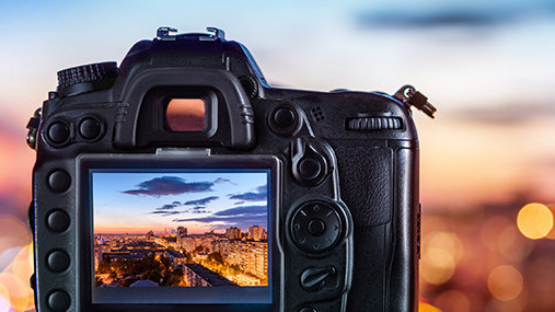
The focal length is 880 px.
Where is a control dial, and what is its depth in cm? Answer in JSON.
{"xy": [87, 73], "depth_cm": 30.7}
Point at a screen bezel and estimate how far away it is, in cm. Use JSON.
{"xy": [176, 309], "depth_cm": 30.6}
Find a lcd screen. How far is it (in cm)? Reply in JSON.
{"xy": [182, 237], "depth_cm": 30.7}
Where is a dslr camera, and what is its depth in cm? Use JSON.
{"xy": [221, 201], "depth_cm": 30.2}
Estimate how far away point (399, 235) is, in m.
0.311
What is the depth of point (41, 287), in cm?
30.8
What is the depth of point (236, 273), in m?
0.307
